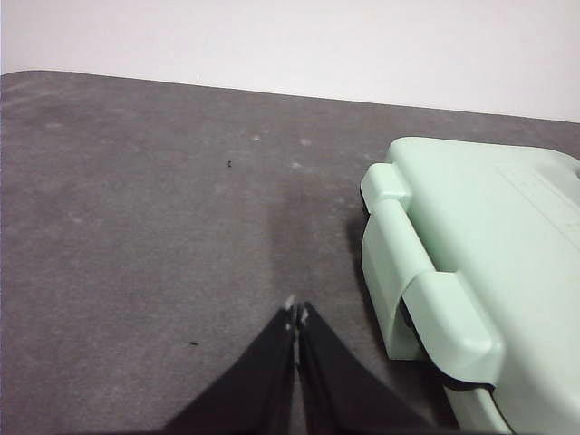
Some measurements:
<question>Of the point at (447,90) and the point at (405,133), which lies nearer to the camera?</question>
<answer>The point at (405,133)</answer>
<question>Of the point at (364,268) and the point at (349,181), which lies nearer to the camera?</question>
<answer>The point at (364,268)</answer>
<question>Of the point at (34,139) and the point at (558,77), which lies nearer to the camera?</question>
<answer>The point at (34,139)</answer>
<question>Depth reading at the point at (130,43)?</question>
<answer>63.0 centimeters</answer>
